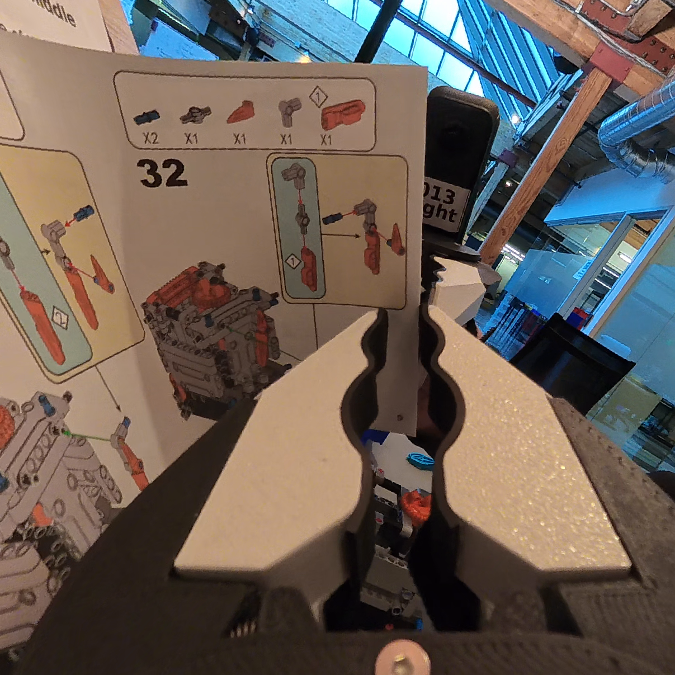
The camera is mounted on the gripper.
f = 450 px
real distance the point at <569, 348> to the point at <109, 8>	80 inches
the point at <399, 530> / the point at <128, 291> distance	10 inches
far object the point at <629, 544> vs the point at <399, 530>	the point at <399, 530>
larger camera distance the point at <640, 54> or the point at <128, 291>	the point at <640, 54>
farther from camera (the point at <569, 348> vs the point at <105, 99>)	the point at <569, 348>
the point at <109, 8> depth (from camera)	7 inches
estimated 3D distance, the point at <629, 544> to the point at <105, 99>	6 inches
